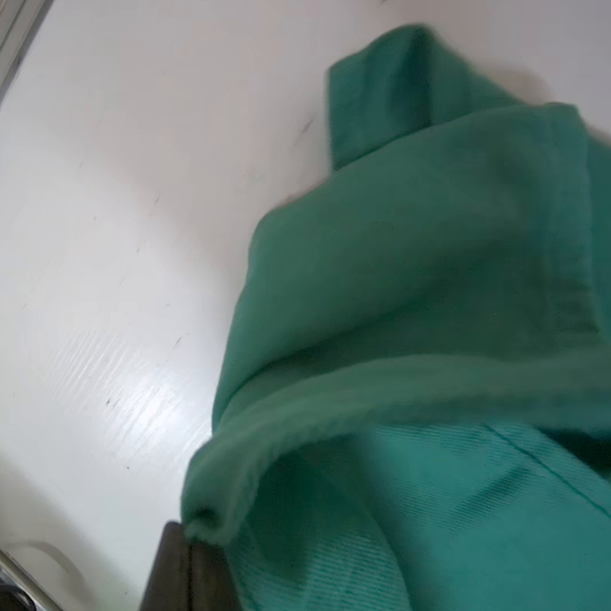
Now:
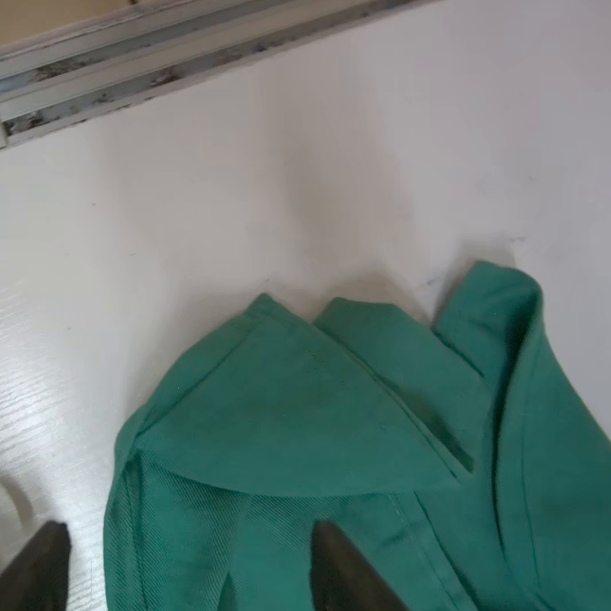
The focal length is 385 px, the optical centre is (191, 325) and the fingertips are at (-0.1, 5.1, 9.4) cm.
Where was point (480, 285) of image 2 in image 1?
[350, 86]
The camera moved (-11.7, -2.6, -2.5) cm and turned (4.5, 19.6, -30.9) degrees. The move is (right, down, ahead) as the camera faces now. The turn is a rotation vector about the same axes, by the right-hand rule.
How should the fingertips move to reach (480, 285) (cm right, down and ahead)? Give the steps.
Same point in image 1: (350, 86)
Lens distortion: small
Corrected for the turn = (350, 86) rotated by (-4.5, -19.6, 30.9) degrees = (289, 214)
Disparity in x = 289 − 480 = -191 px
Pixels from centre = 289 − 191 = 98 px
Depth = (focal length × move right − pixels from centre × move ahead) / disparity = (385 × (-11.7) − 98 × (-2.5)) / (-191) = (-4504.5 − (-245)) / (-191) = -4259.5 / (-191) = 22.3 cm
Right of the camera = (x − centre x) × depth / focal length = (480 − 191) × 22.3 / 385 = 16.7 cm
Down from the camera = (y − centre y) × depth / focal length = (285 − 325) × 22.3 / 385 = -2.3 cm
Offset = (right, down, depth) − fingertips = (16.7, -2.3, 22.3) − (-0.1, 5.1, 9.4) = (16.8, -7.4, 12.9) cm
Between the fingers? no
